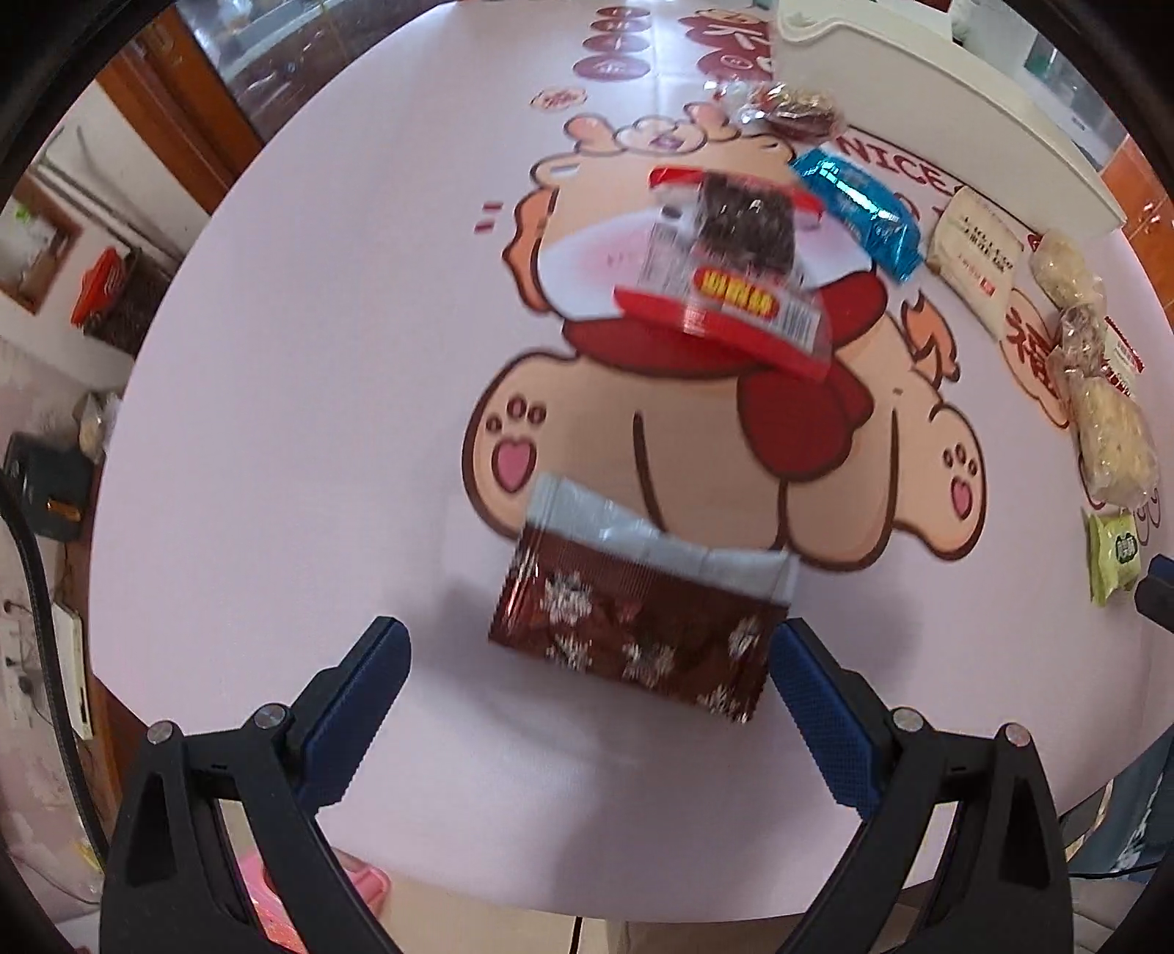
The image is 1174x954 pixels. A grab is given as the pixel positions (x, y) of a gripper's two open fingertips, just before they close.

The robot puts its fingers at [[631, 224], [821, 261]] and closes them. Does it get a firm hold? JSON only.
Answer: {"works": true}

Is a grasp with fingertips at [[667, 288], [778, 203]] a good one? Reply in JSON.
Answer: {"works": false, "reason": "slips"}

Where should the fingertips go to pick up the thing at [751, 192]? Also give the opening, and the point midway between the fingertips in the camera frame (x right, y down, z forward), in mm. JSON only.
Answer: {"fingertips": [[613, 239], [828, 269]], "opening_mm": 90, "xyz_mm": [56, -98, 153]}

